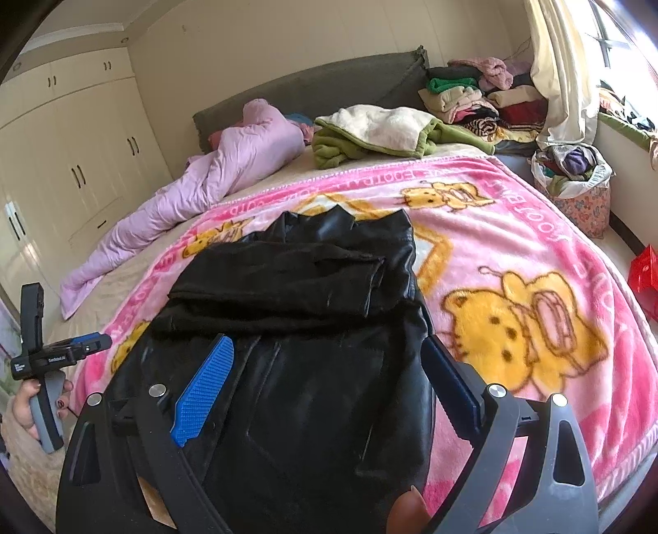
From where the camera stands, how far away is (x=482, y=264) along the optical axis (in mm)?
311

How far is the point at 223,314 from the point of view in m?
0.34

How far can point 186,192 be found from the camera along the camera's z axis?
2.988 feet

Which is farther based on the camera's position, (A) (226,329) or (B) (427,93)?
(B) (427,93)

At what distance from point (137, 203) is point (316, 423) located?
282.9 cm

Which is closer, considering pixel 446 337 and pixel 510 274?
pixel 446 337

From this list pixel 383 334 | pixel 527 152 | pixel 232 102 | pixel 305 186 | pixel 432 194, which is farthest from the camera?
pixel 232 102

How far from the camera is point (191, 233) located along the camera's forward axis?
28.17 inches

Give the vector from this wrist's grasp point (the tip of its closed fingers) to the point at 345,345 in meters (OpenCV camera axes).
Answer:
(0.019, 0.047, 0.141)

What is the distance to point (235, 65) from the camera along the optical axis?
1662 mm

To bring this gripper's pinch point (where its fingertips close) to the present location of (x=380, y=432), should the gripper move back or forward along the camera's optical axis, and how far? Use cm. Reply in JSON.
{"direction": "forward", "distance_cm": 4.3}

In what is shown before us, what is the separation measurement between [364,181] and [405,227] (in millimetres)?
353

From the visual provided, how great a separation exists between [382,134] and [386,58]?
52.70 inches

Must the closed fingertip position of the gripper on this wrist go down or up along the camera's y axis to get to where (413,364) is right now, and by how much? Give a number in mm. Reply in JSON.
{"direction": "down", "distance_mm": 49}

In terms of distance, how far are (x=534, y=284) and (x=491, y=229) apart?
142 millimetres

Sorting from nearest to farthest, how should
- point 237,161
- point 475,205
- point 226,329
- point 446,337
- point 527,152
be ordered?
point 446,337
point 226,329
point 475,205
point 237,161
point 527,152

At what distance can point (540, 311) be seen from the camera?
0.720 ft

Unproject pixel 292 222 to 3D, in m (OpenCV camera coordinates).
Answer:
(-0.075, -0.102, 0.533)

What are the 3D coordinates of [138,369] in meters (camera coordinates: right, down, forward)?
(-0.297, 0.158, 0.292)

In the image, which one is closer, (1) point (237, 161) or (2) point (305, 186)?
(2) point (305, 186)

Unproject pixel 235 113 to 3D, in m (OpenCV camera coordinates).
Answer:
(-0.815, -1.395, 1.838)

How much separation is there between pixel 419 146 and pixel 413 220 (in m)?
0.53

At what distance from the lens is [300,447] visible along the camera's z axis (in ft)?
0.61

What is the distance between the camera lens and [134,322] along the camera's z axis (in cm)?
43.1

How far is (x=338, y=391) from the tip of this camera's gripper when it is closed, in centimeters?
12.7

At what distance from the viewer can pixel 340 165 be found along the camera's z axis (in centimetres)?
95.0

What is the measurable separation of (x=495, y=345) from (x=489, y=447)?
0.22m
